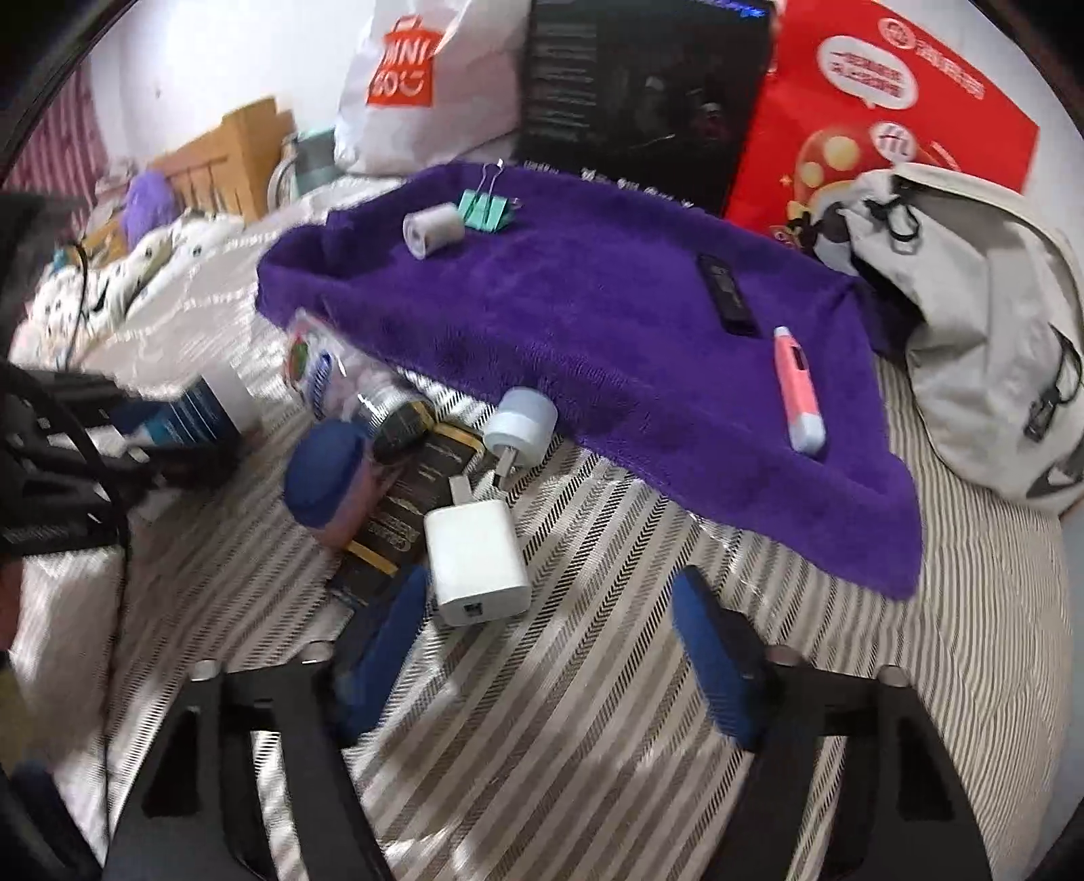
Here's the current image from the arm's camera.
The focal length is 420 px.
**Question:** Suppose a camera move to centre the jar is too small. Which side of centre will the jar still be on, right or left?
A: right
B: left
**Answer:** B

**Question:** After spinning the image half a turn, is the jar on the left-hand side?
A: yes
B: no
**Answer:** B

